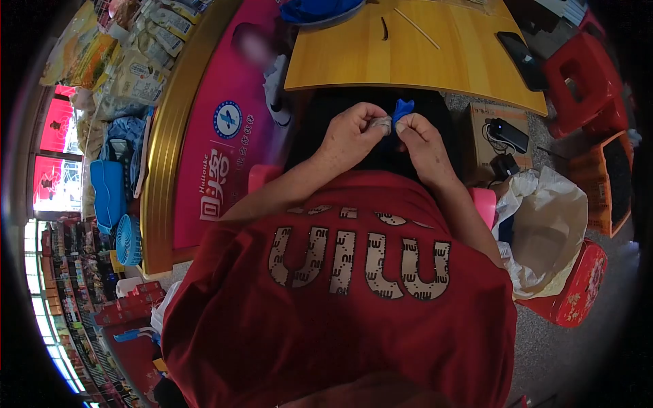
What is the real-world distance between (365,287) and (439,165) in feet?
0.58

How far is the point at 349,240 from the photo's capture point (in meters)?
0.17

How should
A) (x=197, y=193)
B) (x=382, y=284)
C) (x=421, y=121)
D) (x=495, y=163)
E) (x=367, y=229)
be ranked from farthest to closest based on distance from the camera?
(x=495, y=163)
(x=197, y=193)
(x=421, y=121)
(x=367, y=229)
(x=382, y=284)

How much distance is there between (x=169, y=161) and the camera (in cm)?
28.9

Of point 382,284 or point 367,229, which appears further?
point 367,229

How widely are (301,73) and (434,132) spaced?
0.32 metres

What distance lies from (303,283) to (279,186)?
150 millimetres

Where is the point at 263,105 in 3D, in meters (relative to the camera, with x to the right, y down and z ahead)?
(-0.180, -0.244, 0.524)

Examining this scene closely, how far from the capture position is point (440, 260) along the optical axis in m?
0.16

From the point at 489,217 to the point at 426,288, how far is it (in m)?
0.23

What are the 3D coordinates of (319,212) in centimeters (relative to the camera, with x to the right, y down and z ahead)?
(-0.8, 1.7, 19.7)

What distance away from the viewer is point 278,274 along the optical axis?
0.16 m

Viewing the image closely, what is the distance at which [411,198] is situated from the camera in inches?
9.76

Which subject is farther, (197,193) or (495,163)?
(495,163)

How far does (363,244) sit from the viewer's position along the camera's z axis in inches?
6.75

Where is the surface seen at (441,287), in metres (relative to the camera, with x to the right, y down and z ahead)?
(0.094, 0.077, 0.142)

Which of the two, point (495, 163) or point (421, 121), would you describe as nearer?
point (421, 121)

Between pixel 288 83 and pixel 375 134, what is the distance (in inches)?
10.90

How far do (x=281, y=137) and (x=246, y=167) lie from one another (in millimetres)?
180

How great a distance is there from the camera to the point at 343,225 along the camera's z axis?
0.18m

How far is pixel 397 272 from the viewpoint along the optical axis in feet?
0.51

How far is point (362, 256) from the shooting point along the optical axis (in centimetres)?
16.6

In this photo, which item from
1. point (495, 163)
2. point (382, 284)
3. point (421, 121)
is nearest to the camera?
point (382, 284)
